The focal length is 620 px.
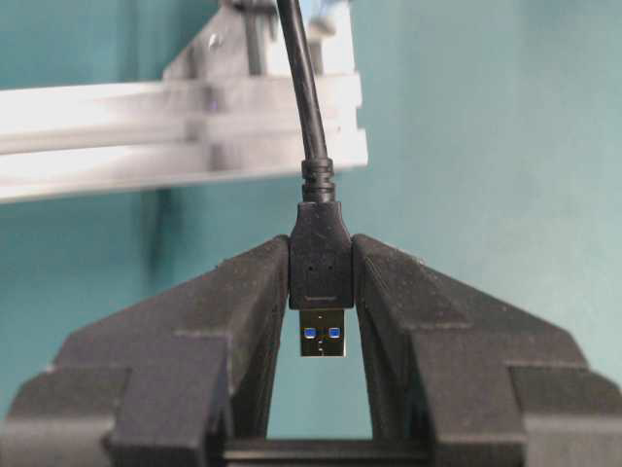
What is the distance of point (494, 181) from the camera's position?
0.236 m

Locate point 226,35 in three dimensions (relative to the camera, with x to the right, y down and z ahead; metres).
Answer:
(-0.023, -0.061, 0.194)

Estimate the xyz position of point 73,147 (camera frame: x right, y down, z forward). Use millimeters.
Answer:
(-69, -25, 187)

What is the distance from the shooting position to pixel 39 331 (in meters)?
0.208

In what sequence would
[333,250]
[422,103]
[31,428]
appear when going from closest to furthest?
[31,428]
[333,250]
[422,103]

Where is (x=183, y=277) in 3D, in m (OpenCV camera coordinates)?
(-0.025, 0.010, 0.132)

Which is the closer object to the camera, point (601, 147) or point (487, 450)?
point (487, 450)

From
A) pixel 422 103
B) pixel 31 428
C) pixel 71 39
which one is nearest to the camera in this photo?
pixel 31 428

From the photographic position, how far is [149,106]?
18.7 centimetres

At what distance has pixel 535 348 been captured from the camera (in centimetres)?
8.9

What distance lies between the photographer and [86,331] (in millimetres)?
100

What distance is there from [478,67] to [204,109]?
0.110 meters

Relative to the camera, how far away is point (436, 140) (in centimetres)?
23.2

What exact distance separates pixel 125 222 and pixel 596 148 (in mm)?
182

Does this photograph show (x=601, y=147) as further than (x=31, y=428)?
Yes

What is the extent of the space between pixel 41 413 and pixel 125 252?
0.125m

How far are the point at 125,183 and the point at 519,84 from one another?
15.2cm

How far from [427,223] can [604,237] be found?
7.5cm

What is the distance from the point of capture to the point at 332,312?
14.6 cm

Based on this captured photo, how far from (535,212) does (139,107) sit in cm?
15.2

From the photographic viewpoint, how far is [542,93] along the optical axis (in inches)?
9.41

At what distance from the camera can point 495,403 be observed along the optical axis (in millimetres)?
76

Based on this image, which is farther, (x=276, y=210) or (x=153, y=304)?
(x=276, y=210)
